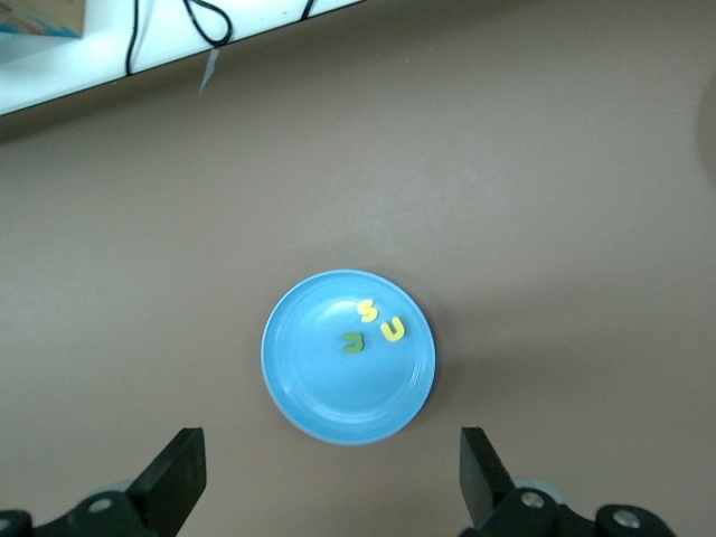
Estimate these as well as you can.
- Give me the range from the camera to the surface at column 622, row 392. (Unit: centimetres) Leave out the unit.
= 46.6
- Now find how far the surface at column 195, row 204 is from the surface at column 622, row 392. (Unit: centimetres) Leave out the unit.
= 53.4
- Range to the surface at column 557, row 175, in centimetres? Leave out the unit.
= 46.3
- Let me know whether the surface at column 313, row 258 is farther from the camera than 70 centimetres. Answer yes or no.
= no
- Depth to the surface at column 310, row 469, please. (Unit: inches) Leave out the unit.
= 20.7
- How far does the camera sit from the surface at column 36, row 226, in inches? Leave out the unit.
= 22.2
